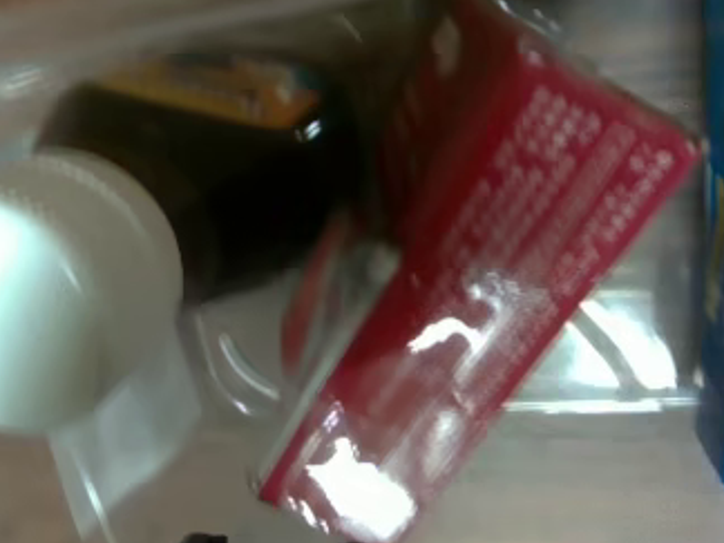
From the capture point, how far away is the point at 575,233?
11.6 centimetres

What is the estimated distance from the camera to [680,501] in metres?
0.212

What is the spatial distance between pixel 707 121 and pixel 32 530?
0.822 ft

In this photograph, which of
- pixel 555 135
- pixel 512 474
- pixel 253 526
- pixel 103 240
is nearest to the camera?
pixel 103 240

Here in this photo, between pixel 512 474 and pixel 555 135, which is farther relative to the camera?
pixel 512 474

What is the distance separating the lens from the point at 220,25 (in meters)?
0.173

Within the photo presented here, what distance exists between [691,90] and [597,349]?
0.067m

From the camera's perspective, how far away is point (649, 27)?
0.163m

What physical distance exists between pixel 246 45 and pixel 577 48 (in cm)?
7.4

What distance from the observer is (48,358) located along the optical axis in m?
0.077

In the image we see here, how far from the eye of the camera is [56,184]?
0.263ft

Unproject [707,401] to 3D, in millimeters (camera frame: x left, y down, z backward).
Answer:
(-79, 30, -176)

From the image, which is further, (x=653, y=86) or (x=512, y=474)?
(x=512, y=474)

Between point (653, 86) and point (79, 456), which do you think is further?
point (79, 456)

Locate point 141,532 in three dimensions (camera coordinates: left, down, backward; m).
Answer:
(0.079, 0.094, -0.247)

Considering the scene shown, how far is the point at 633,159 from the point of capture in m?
0.112

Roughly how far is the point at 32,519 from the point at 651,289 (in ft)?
0.724

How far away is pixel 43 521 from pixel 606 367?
0.656 ft

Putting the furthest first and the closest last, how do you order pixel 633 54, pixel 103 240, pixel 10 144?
pixel 10 144, pixel 633 54, pixel 103 240

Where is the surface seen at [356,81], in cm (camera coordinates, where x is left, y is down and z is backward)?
(0.2, -4.4, -17.3)

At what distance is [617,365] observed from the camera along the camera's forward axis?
0.197 metres

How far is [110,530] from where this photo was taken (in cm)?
24.9

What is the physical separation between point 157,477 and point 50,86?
0.128 meters
